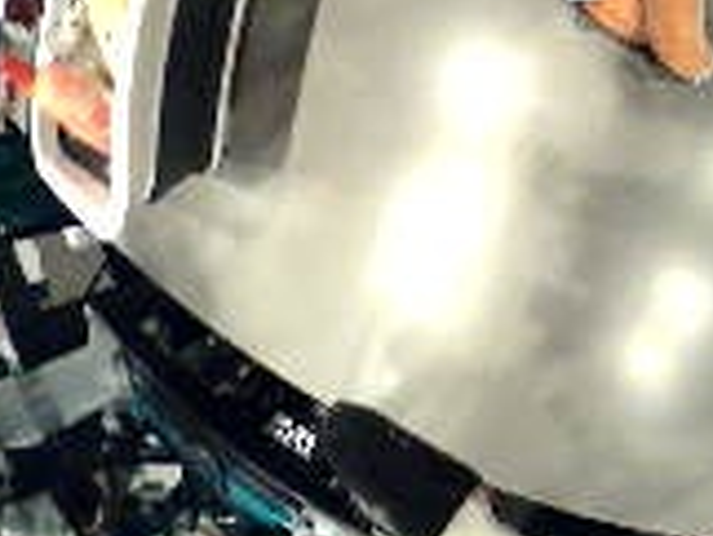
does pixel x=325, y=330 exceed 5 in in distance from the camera Yes.
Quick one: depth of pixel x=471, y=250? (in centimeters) Roughly 20.5 cm.
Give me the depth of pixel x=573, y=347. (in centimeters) Roughly 18.7 cm.
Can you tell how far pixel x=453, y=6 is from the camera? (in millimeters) Roughly 162 mm.
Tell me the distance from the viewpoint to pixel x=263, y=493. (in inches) Roughly 14.0 in.
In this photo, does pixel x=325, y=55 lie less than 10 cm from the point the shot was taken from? No.
